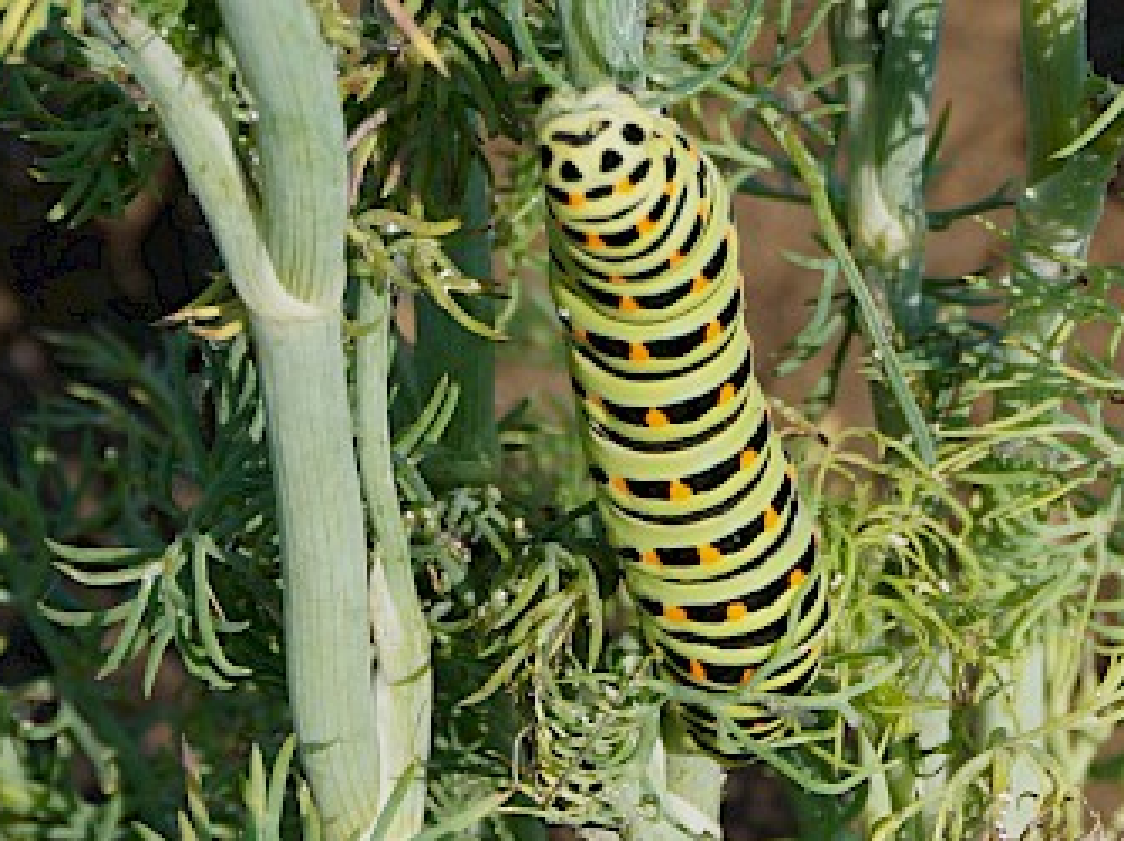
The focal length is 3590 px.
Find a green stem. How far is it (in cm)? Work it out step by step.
Pixel: (395, 587)
Opposite edges: (368, 284), (408, 835)
Apparent size = √((408 − 368)² + (835 − 284)²) = 552 px
Actual size ≈ 3.5 cm
Distance = focal length × actual size ÷ apparent size = 3590 × 3.5 ÷ 552 = 22.8 cm
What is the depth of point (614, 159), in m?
0.199
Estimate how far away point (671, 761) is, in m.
0.250
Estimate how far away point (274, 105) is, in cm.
19.3
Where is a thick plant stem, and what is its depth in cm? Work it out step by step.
Pixel: (321, 570)
Opposite edges: (301, 327), (348, 839)
Apparent size = √((348 − 301)² + (839 − 327)²) = 514 px
Actual size ≈ 3.1 cm
Distance = focal length × actual size ÷ apparent size = 3590 × 3.1 ÷ 514 = 21.7 cm
